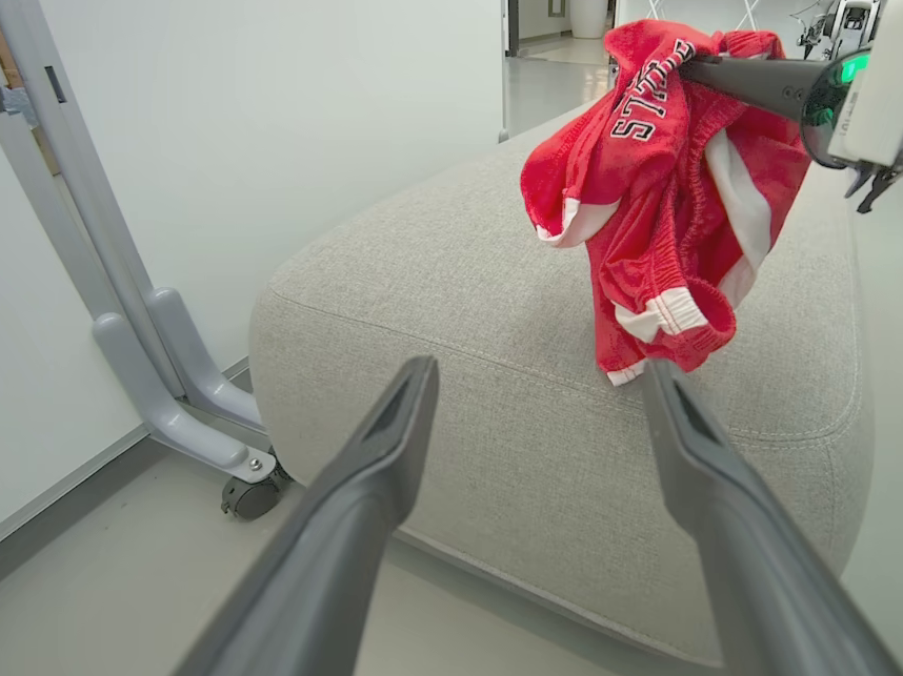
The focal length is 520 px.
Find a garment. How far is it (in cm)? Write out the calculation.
Location: (663, 180)
Opposite edges: (545, 142), (772, 243)
Size in pixels = sqrt((772 - 545)^2 + (243 - 142)^2) = 248 px
True size: about 14.6 cm
Depth = focal length * true size / size in pixels = 520 * 14.6 / 248 = 30.6 cm
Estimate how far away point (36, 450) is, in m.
0.57
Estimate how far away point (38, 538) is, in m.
0.62
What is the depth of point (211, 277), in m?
0.72
